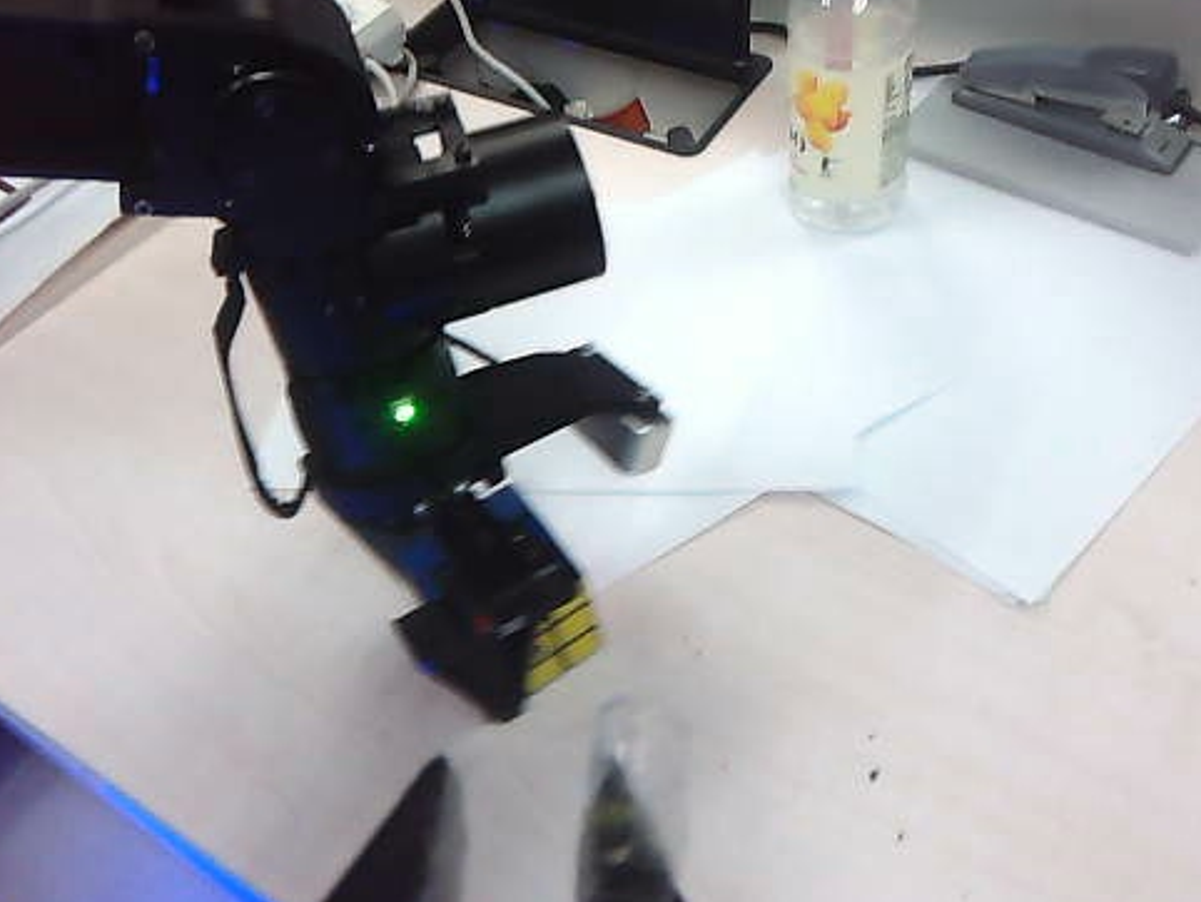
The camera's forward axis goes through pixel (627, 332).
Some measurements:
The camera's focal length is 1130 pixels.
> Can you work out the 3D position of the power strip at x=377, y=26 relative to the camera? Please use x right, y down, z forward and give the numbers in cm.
(-17.2, -21.1, 78.1)
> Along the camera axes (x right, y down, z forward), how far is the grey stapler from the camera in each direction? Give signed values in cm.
(27.5, -13.5, 65.8)
